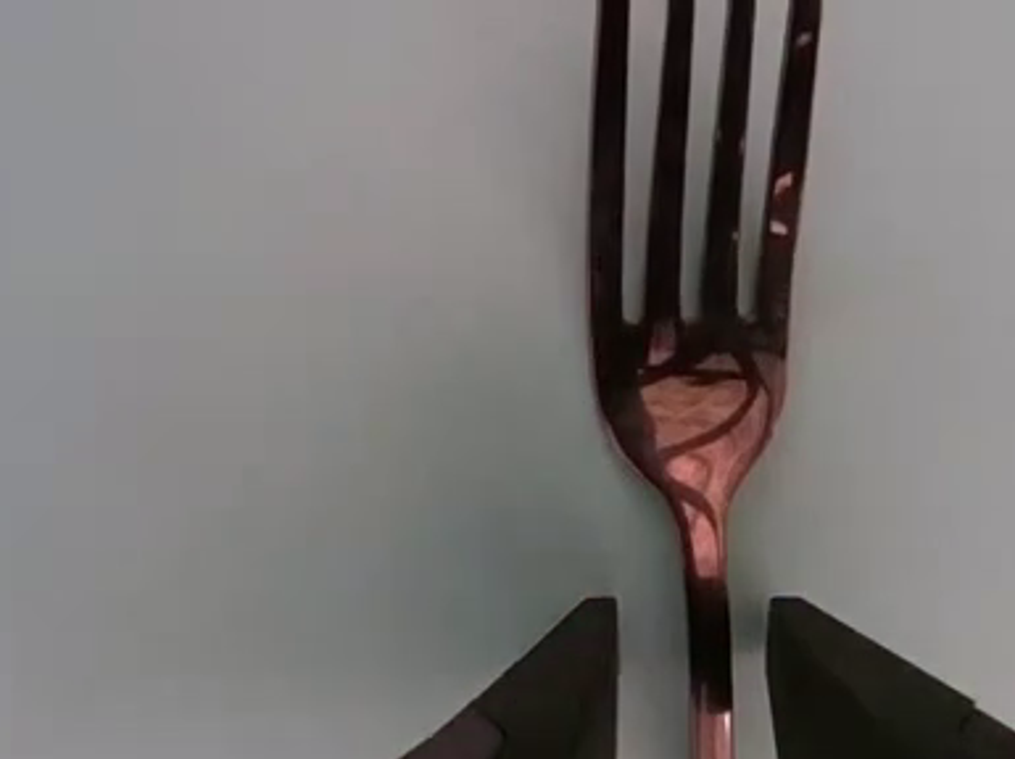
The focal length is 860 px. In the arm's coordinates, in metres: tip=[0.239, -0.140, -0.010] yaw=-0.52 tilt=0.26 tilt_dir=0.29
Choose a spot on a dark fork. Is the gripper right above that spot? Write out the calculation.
Dark fork: pixel (699, 396)
Going straight down, the gripper lands at: (687, 631)
Offset right in the picture ≈ 0.001 m
Offset up in the picture ≈ 0.031 m
Picture right, in the arm's axes = (cos(yaw), sin(yaw)) = (cos(-0.52), sin(-0.52)) = (0.868, -0.497)
Picture up, in the arm's axes = (-sin(yaw), cos(yaw)) = (0.497, 0.868)
Move = offset right × picture right + offset up × picture up = 0.001 × (0.868, -0.497) + 0.031 × (0.497, 0.868) = (0.016, 0.026) m
Target = tip + move = (0.239, -0.140) + (0.016, 0.026) = (0.255, -0.114) m
Distance to move = √(0.016² + 0.026²) = 0.031 m
Lined up (within 0.02 m)? 0.031 ≥ 0.02, so no
